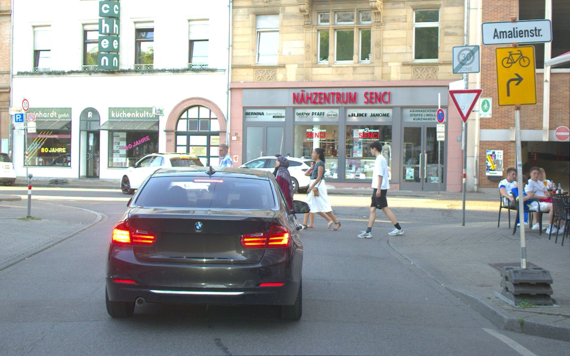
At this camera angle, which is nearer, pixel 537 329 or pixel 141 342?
pixel 141 342

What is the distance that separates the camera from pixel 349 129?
43.9 m

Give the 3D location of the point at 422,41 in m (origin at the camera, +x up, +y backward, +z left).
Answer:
(5.57, -42.94, -5.90)

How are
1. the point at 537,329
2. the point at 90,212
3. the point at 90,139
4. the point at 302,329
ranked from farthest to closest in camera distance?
the point at 90,139 → the point at 90,212 → the point at 537,329 → the point at 302,329

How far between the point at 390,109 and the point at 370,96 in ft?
3.24

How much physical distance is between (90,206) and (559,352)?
2187 cm

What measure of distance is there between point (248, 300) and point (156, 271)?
2.65ft

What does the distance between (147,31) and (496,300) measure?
128 feet

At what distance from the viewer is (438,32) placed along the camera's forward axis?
49.0m

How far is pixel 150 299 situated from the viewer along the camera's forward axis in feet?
27.9

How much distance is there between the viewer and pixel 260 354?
25.5 ft

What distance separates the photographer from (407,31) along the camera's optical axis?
43.0 meters

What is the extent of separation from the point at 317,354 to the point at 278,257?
0.98 metres

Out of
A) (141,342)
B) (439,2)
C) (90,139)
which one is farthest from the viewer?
(90,139)

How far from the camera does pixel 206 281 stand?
8502 millimetres

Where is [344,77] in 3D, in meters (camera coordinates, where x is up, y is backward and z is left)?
(4.18, -44.05, -2.66)

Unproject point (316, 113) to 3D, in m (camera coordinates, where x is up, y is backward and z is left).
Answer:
(2.64, -44.57, -1.48)

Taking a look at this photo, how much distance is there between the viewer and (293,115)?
148 feet

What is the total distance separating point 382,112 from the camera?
43.5m

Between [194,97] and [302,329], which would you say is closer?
[302,329]

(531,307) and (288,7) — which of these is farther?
(288,7)

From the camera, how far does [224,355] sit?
25.1 feet

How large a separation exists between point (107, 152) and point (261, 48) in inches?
376
